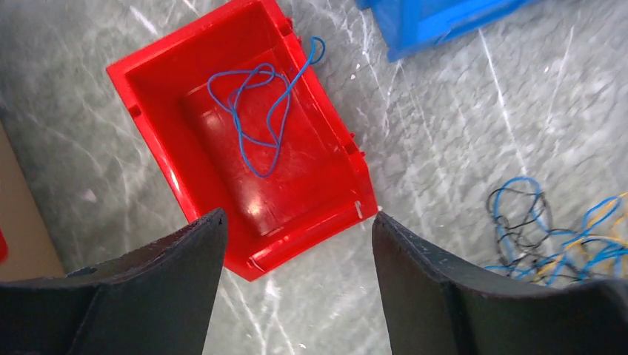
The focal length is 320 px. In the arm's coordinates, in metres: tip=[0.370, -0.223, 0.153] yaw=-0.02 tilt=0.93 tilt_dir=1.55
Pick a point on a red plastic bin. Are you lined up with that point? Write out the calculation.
Red plastic bin: at (289, 208)
Where the gripper would land if lowered vertically: (305, 206)
Error right in the picture ≈ -0.015 m
Error up in the picture ≈ -0.002 m
Picture right, in the arm's axes = (cos(yaw), sin(yaw)) = (cos(-0.02), sin(-0.02)) = (1.000, -0.020)
Picture up, in the arm's axes = (-sin(yaw), cos(yaw)) = (0.020, 1.000)
Move = error right * picture right + error up * picture up = -0.015 * (1.000, -0.020) + (-0.002) * (0.020, 1.000) = (-0.015, -0.002) m
Goal = tip + move = (0.370, -0.223) + (-0.015, -0.002) = (0.355, -0.225) m
Length of the move = sqrt((-0.015)^2 + (-0.002)^2) = 0.015 m
Lined up (within 0.02 m)? 0.015 < 0.02, so yes
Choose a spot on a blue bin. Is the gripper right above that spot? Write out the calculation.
Blue bin: at (419, 24)
Where the gripper would land if lowered vertically: (305, 206)
Error right in the picture ≈ 0.082 m
Error up in the picture ≈ 0.136 m
Picture right, in the arm's axes = (cos(yaw), sin(yaw)) = (cos(-0.02), sin(-0.02)) = (1.000, -0.020)
Picture up, in the arm's axes = (-sin(yaw), cos(yaw)) = (0.020, 1.000)
Move = error right * picture right + error up * picture up = 0.082 * (1.000, -0.020) + 0.136 * (0.020, 1.000) = (0.085, 0.134) m
Goal = tip + move = (0.370, -0.223) + (0.085, 0.134) = (0.455, -0.089) m
Length of the move = sqrt(0.085^2 + 0.134^2) = 0.159 m
Lined up (within 0.02 m)? 0.159 >= 0.02, so no
